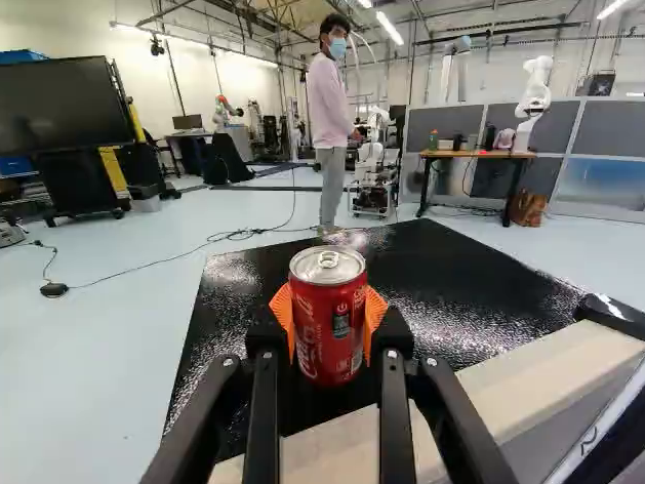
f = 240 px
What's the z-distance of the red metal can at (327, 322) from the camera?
0.17 m
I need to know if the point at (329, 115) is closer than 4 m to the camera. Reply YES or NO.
YES
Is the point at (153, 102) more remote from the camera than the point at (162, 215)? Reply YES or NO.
YES
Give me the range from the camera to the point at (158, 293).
1.74 m
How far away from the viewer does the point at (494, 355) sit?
0.22 m
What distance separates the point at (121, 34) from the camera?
4.90 m
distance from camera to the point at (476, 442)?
0.08 m
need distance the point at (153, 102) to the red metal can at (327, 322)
7.31 m
